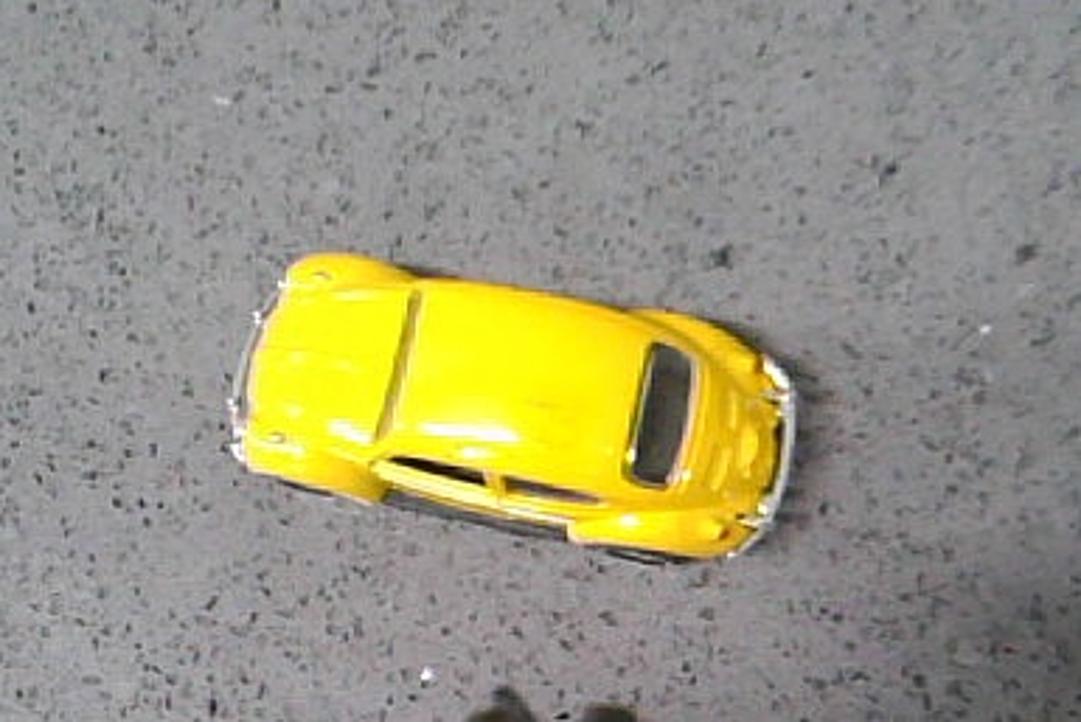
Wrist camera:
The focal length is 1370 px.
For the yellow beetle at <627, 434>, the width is 4.4 centimetres.
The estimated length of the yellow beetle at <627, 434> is 10.9 centimetres.
